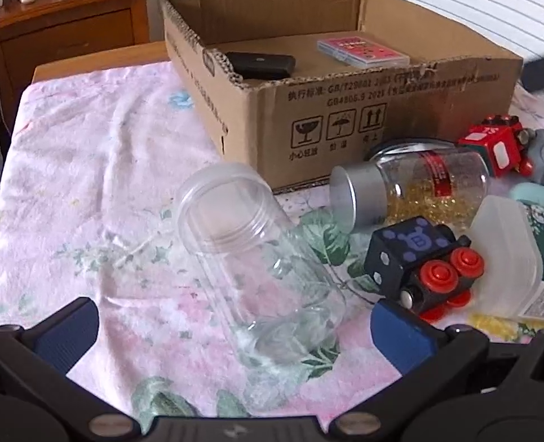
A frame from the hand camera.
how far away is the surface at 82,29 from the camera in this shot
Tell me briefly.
I'd say 95.6 cm.

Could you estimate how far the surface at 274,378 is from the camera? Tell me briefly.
Approximately 17.8 cm.

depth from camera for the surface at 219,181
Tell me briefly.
The depth is 20.2 cm.

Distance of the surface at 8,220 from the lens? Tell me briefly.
Roughly 23.7 cm from the viewpoint.

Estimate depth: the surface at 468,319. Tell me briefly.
Depth: 19.9 cm.

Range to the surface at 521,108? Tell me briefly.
Depth: 38.0 cm.

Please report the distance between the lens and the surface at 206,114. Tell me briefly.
It's about 29.4 cm away.

